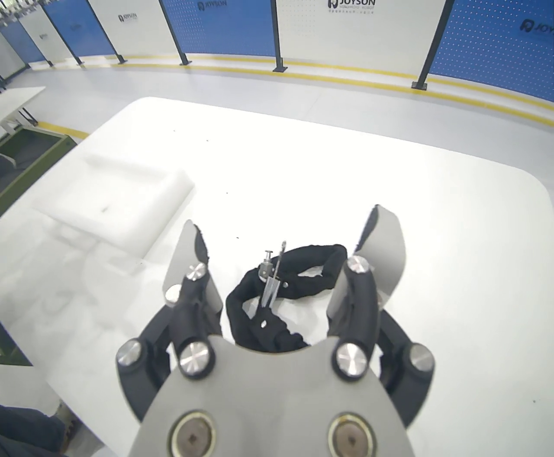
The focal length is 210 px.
pixel (377, 108) rearward offset from the lock at pixel (319, 266) - 1.525 metres
pixel (236, 428) ↔ the lock at pixel (319, 266) distance - 0.234 metres
spatial distance pixel (251, 247) to pixel (246, 120) - 0.325 metres
Distance (pixel (196, 40), pixel (309, 61)) - 1.395 metres
closer to viewer pixel (196, 40) vs pixel (463, 426) - pixel (463, 426)
